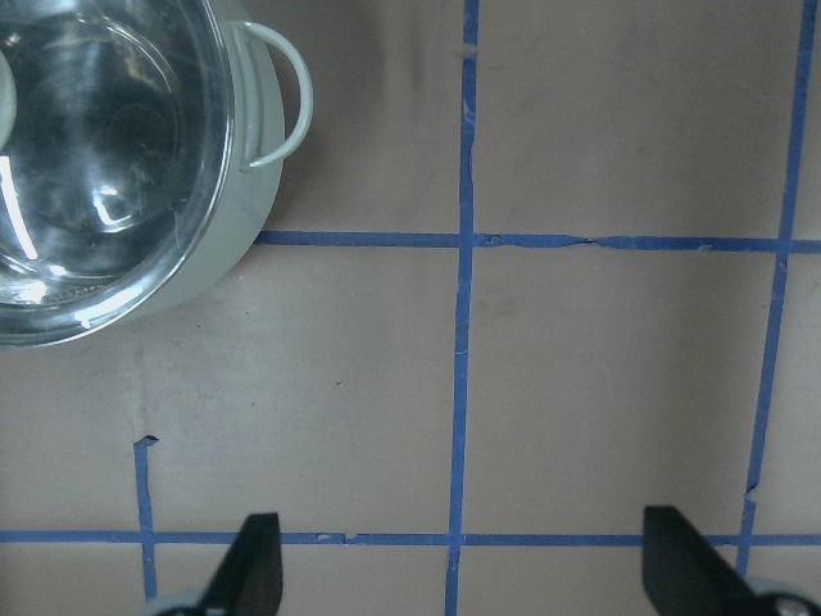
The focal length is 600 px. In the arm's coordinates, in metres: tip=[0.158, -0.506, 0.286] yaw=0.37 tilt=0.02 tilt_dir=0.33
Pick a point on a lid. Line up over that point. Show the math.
Lid: pixel (116, 102)
Going straight down, the gripper lands at: (423, 342)
Gap right in the image ≈ -0.192 m
Gap up in the image ≈ 0.167 m
Image right, in the arm's axes = (cos(yaw), sin(yaw)) = (cos(0.37), sin(0.37)) = (0.932, 0.362)
Image up, in the arm's axes = (-sin(yaw), cos(yaw)) = (-0.362, 0.932)
Move = gap right × image right + gap up × image up = -0.192 × (0.932, 0.362) + 0.167 × (-0.362, 0.932) = (-0.239, 0.086) m
Goal = tip + move = (0.158, -0.506) + (-0.239, 0.086) = (-0.081, -0.420) m
Distance to move = √((-0.239)² + 0.086²) = 0.254 m
Already lined up (within 0.02 m)? 0.254 ≥ 0.02, so no
